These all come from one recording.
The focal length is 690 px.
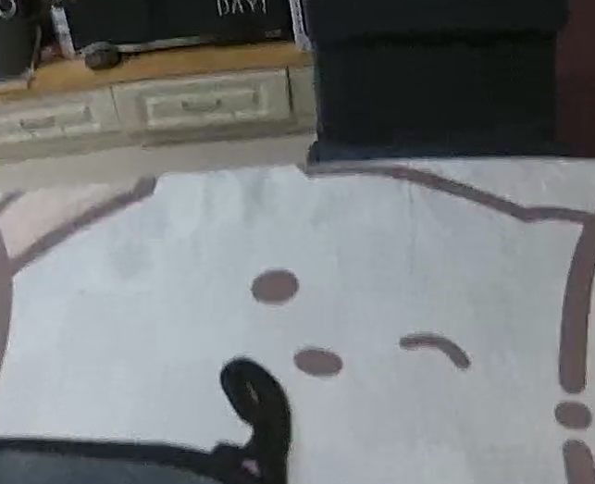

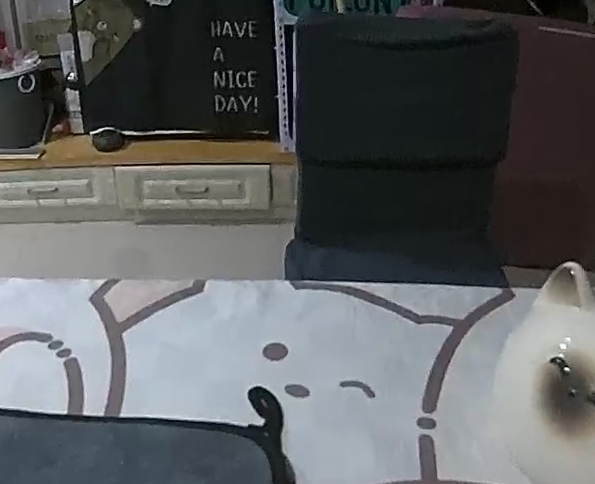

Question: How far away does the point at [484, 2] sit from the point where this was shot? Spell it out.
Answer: One thousand eight hundred twenty-five millimetres.

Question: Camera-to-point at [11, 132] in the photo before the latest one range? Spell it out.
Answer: One thousand nine hundred twenty-seven millimetres.

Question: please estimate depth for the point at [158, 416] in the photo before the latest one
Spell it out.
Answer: Two hundred thirty-two millimetres.

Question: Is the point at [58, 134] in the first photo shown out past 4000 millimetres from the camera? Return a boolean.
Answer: False

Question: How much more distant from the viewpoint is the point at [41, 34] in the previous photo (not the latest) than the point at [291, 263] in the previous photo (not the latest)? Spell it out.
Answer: One thousand six hundred thirty-six millimetres.

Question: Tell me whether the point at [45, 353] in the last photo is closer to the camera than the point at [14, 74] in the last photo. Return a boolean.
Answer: True

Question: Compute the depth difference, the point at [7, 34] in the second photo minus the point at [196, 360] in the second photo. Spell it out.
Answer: One thousand seven hundred twenty-three millimetres.

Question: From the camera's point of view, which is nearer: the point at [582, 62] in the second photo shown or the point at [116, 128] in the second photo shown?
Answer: The point at [582, 62] in the second photo shown.

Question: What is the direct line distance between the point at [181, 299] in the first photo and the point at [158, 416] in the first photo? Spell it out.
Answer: Sixty-two millimetres.

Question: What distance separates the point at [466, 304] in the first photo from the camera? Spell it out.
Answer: Two hundred seventy-three millimetres.

